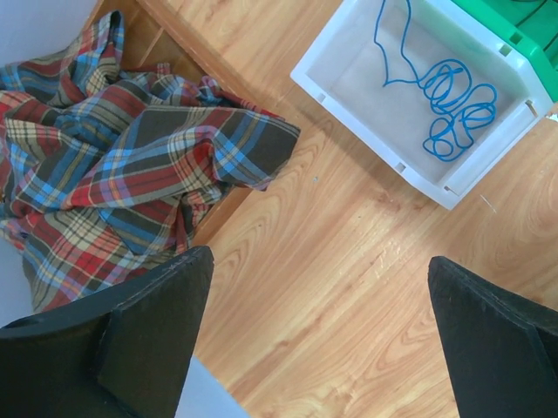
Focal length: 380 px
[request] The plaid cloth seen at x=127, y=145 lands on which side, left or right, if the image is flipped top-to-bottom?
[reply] left
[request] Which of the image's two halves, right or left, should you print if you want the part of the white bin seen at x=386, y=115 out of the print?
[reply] left
